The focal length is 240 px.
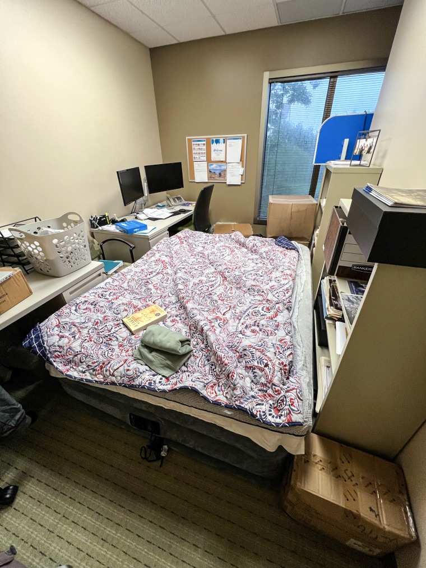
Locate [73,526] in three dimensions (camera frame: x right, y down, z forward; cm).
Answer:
(-63, 108, 107)

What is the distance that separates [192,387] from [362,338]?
676mm

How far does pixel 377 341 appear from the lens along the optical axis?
791 millimetres

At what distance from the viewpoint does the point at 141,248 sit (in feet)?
8.14

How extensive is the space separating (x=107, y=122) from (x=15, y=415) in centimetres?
280

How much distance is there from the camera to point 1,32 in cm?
162

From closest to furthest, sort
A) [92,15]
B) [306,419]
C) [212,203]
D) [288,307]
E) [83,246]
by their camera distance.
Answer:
1. [306,419]
2. [288,307]
3. [83,246]
4. [92,15]
5. [212,203]

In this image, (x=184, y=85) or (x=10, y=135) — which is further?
(x=184, y=85)

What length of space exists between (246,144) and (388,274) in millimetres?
3038

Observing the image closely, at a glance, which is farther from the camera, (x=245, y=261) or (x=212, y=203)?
(x=212, y=203)

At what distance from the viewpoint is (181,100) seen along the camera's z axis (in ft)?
10.3

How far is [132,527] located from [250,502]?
55cm

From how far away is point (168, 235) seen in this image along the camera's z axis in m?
2.78

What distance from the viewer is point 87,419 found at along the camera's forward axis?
1475mm

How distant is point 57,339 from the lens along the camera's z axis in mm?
1236

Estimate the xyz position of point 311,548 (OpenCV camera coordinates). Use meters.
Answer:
(0.41, 1.11, 1.00)

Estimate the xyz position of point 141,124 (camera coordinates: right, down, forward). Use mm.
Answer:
(-920, -2052, 3072)

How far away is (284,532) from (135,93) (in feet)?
13.4

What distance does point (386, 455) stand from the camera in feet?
3.33

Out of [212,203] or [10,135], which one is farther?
[212,203]

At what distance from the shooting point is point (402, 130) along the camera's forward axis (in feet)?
4.65

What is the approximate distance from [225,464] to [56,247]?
1.62 metres

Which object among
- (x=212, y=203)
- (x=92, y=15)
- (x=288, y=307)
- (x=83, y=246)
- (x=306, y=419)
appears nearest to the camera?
(x=306, y=419)
